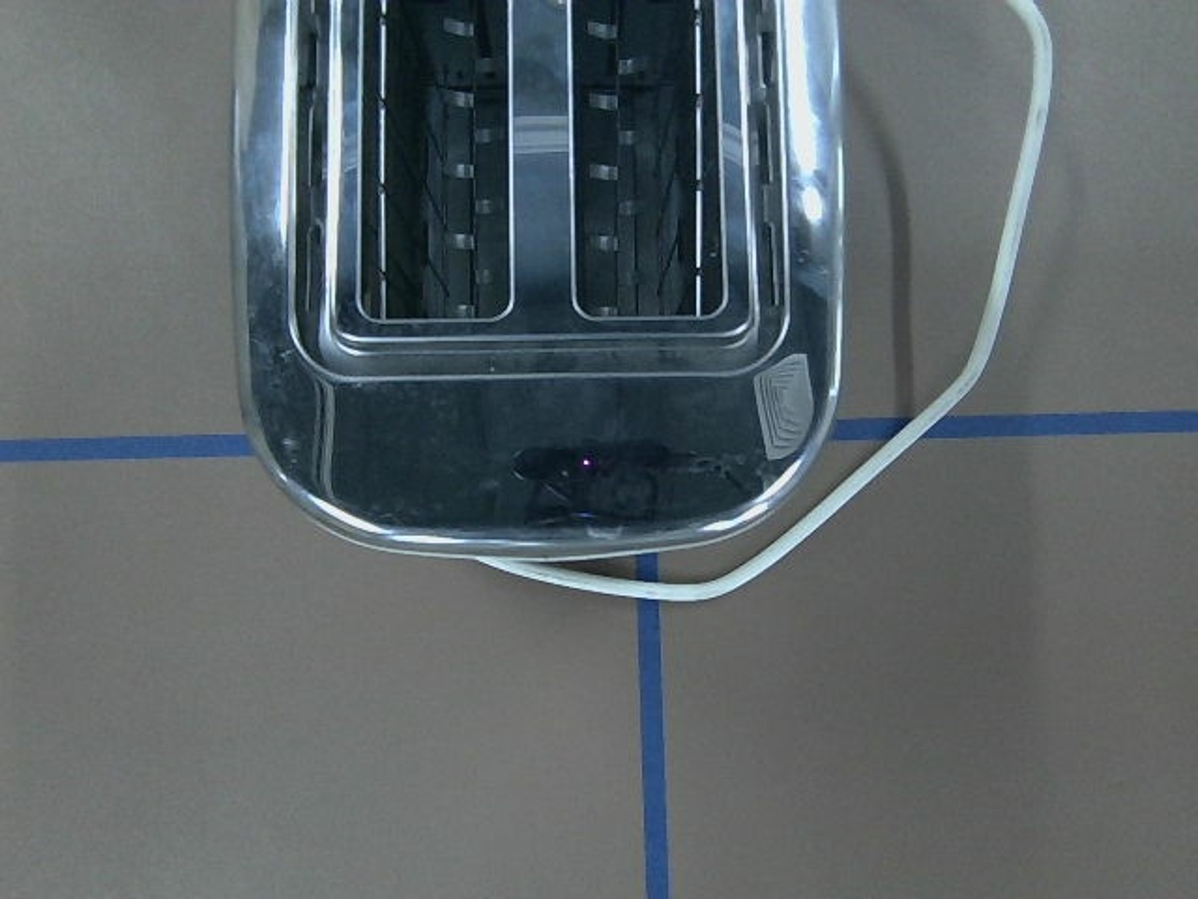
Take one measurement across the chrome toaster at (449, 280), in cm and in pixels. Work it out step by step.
True size ≈ 15.1 cm
Opposite edges: (236, 280), (839, 280)
Size in the image = 839 − 236 = 603 px
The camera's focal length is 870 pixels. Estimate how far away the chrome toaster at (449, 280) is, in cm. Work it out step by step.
Distance = focal length × true size / size in the image = 870 × 15.1 / 603 = 21.8 cm
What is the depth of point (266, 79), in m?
0.222
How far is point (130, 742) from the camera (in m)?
0.382
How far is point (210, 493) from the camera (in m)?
0.392
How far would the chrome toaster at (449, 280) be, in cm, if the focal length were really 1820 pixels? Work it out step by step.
Distance = focal length × true size / size in the image = 1820 × 15.1 / 603 = 45.6 cm
